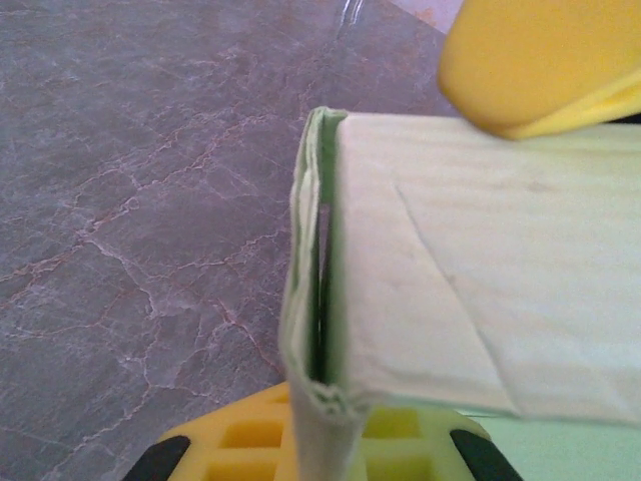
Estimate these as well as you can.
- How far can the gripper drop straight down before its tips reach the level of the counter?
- 1.3 inches
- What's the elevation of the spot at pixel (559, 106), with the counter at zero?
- 4.3 inches
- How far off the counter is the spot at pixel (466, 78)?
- 4.1 inches
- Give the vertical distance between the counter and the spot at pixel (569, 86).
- 4.3 inches
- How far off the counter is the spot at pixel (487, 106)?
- 4.1 inches
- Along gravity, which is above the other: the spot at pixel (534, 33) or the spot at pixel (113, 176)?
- The spot at pixel (534, 33)
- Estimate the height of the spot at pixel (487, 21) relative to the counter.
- 4.4 inches
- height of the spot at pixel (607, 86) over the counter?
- 4.4 inches
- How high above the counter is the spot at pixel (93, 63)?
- 0.0 inches
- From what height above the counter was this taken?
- 4.7 inches
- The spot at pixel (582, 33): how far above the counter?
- 4.5 inches
